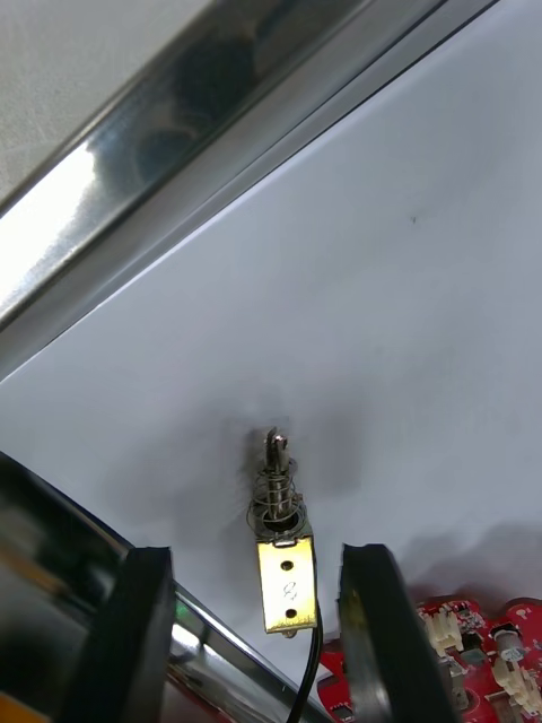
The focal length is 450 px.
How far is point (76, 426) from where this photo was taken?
0.101 metres

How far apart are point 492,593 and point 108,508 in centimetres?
11.5

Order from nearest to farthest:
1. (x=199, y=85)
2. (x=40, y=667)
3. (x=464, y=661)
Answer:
(x=199, y=85), (x=40, y=667), (x=464, y=661)

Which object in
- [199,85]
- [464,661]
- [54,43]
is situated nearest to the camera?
[199,85]

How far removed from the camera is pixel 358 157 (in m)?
0.087

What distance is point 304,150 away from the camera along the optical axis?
3.37 inches

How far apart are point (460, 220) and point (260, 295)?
0.148 feet

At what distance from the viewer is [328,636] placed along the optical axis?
132 millimetres

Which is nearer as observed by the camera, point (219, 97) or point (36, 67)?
point (219, 97)

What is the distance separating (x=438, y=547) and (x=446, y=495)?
1.8 cm

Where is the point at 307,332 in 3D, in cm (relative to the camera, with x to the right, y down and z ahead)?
(1.1, -0.4, 9.9)

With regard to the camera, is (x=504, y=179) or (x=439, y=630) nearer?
(x=504, y=179)

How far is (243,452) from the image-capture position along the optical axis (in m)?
0.108

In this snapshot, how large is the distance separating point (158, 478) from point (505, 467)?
3.54 inches

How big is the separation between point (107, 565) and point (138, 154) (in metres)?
0.100

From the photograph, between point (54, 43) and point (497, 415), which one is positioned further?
point (497, 415)

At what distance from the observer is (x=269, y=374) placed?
10.1cm

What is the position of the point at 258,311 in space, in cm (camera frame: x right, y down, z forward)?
(0.0, -0.8, 9.6)

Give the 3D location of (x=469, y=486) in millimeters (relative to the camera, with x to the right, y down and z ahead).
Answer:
(56, 36, 117)

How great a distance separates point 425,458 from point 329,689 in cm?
8.8

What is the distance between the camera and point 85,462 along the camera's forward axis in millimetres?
104

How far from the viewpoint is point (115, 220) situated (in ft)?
0.201

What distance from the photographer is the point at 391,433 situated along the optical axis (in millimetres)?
110
